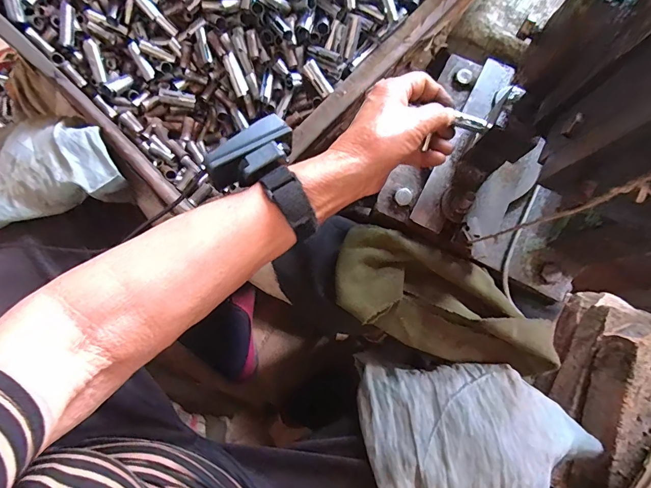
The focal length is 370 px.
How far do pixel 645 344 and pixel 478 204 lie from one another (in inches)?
9.87

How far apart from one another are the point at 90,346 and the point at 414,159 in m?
0.293

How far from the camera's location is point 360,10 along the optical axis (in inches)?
14.99

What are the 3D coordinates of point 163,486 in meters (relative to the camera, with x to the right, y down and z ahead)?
(-0.129, 0.192, 0.296)

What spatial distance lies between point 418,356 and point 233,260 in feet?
0.819

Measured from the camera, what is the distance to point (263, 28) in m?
0.378

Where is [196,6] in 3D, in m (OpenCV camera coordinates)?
(-0.132, -0.244, 0.383)

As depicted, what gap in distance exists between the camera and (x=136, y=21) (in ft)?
1.307

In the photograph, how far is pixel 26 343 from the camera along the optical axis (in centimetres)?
20.8

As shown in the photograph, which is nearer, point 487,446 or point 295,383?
point 487,446

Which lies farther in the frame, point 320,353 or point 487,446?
point 320,353

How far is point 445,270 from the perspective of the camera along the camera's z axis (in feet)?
1.242

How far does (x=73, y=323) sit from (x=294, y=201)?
15.5 cm

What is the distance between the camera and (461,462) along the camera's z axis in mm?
336

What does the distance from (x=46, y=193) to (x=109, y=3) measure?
0.212 meters

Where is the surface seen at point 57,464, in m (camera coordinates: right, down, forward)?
(-0.162, 0.134, 0.227)

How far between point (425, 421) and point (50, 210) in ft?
1.367

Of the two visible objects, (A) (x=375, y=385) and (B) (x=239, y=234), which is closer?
(B) (x=239, y=234)

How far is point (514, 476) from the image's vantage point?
33.4 cm

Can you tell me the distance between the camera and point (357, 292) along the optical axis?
0.381 meters

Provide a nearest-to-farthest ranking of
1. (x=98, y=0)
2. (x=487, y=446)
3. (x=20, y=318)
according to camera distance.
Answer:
(x=20, y=318) → (x=487, y=446) → (x=98, y=0)

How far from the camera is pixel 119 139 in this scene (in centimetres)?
35.7

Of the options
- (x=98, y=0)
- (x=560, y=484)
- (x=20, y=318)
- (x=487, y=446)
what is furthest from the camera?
(x=560, y=484)
